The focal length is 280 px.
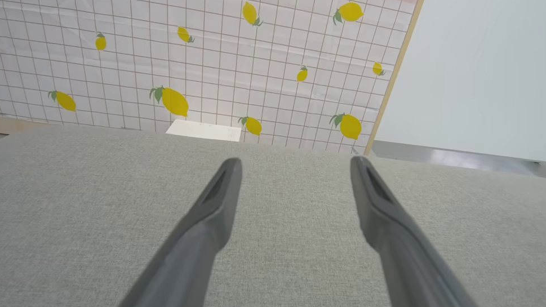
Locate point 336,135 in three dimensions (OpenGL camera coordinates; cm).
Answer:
(22.3, 6.5, -95.8)

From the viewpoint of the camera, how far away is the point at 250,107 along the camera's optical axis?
898mm

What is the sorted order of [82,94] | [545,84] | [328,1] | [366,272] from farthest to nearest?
[545,84] → [82,94] → [328,1] → [366,272]

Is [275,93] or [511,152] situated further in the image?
[511,152]

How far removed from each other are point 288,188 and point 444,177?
26.9 centimetres

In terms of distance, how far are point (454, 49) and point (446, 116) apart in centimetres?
27.7

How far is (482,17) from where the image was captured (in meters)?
0.903

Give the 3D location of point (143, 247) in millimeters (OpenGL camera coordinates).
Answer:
(-107, -77, -232)

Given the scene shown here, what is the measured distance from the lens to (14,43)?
77.5 cm

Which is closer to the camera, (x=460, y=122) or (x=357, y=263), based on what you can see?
(x=357, y=263)

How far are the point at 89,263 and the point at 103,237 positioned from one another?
0.025 meters

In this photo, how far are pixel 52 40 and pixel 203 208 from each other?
979 millimetres

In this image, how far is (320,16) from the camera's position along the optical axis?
2.494ft

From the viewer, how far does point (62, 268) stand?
20.8 cm

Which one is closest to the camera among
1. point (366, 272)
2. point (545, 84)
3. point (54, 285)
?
point (54, 285)

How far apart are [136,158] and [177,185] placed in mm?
81

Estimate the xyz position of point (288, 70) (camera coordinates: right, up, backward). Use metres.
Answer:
(0.047, 0.255, -0.837)

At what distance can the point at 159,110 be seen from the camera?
896 millimetres

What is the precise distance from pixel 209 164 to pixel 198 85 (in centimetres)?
57.3

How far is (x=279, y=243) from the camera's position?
0.252 meters

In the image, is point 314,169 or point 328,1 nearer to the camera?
point 314,169

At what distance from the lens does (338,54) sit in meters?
0.814

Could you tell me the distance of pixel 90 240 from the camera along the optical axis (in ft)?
0.761
